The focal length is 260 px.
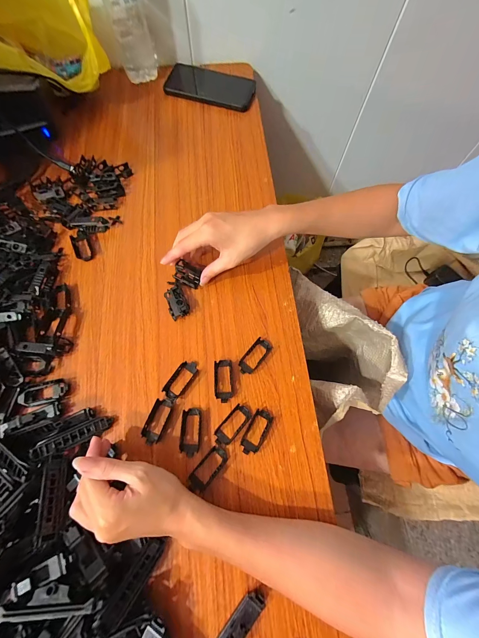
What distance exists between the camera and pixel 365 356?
1.476 feet

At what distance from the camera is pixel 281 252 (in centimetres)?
38.9

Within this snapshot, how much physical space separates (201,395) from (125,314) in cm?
15.1

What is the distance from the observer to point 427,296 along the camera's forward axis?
1.458ft

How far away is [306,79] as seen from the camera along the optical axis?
1.637ft

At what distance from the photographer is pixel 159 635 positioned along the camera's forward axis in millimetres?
229

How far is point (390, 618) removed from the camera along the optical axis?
0.205m

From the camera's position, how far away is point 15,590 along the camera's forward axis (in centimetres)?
21.0

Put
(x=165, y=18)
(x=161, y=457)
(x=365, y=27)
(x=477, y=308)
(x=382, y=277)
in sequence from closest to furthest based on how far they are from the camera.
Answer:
(x=477, y=308) < (x=161, y=457) < (x=365, y=27) < (x=165, y=18) < (x=382, y=277)

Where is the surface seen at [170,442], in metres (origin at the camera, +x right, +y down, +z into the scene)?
(-0.079, 0.142, 0.301)

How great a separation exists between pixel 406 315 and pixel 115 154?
1.891 ft

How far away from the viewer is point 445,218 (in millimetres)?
277

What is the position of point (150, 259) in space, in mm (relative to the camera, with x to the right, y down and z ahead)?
(-130, -88, 382)

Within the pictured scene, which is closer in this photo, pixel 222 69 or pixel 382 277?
pixel 222 69

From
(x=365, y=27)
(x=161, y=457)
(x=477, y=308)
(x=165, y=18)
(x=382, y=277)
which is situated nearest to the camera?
(x=477, y=308)

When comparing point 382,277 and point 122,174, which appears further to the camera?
point 382,277

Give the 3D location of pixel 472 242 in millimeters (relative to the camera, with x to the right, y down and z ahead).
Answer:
(243, -79, 272)

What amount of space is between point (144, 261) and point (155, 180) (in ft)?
0.523

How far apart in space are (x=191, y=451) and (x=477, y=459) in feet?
0.924

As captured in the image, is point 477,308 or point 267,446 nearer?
point 477,308

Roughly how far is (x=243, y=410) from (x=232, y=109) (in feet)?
1.769

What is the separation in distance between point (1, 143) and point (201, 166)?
1.061ft

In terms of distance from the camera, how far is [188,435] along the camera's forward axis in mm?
303
